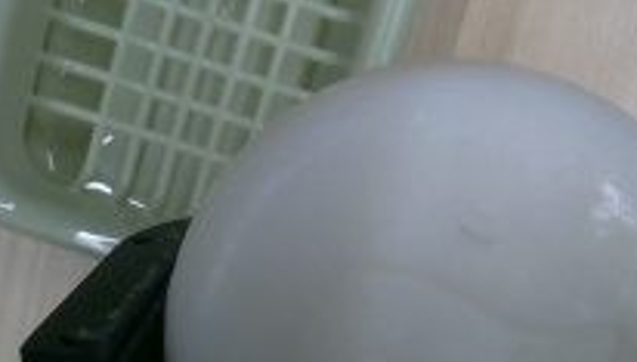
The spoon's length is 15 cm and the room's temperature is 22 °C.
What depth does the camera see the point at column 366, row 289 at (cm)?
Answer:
6.5 centimetres.
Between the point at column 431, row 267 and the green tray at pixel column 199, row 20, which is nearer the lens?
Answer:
The point at column 431, row 267.
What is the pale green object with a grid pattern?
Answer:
Basket
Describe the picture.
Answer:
A large, smooth, rounded whitish object is close to the camera, with a pale green plastic basket and a dark blocky object beside it on a light wooden surface.
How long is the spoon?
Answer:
The spoon is 15 cm long.
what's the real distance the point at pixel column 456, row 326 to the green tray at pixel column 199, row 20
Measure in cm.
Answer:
11.4 centimetres.
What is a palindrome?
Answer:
A palindrome is a word or phrase that reads the same forwards and backwards.
